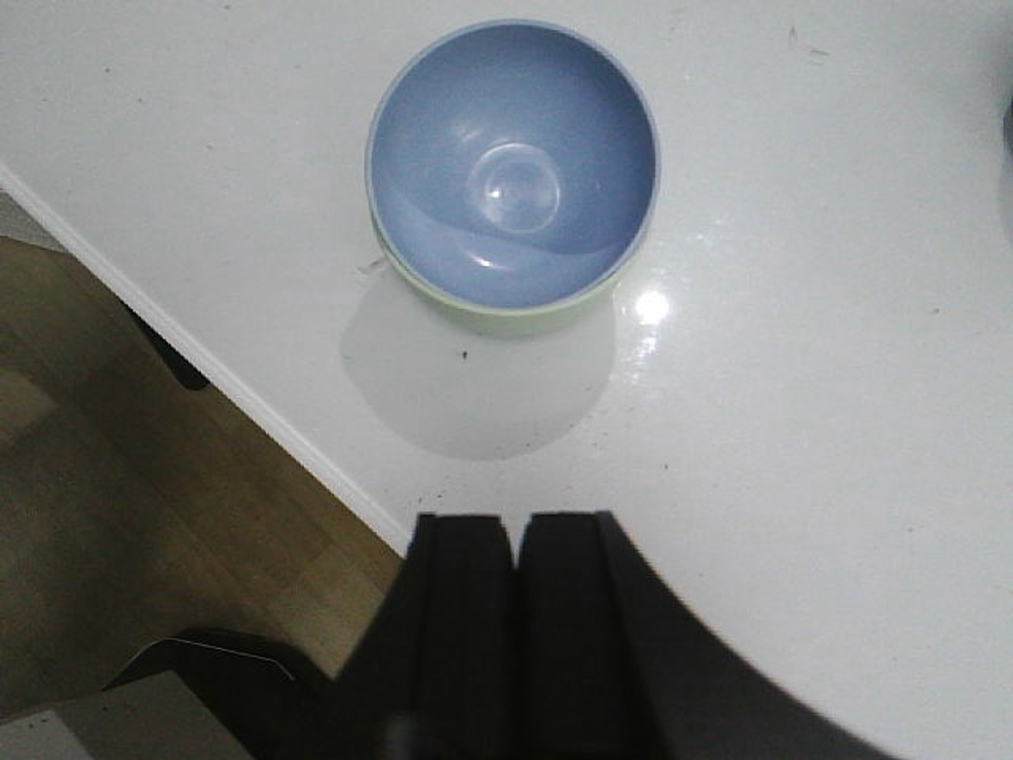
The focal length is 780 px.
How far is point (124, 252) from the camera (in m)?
0.424
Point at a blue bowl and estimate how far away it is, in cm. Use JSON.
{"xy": [512, 154], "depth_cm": 40.7}
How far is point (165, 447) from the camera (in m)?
1.136
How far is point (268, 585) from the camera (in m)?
1.047
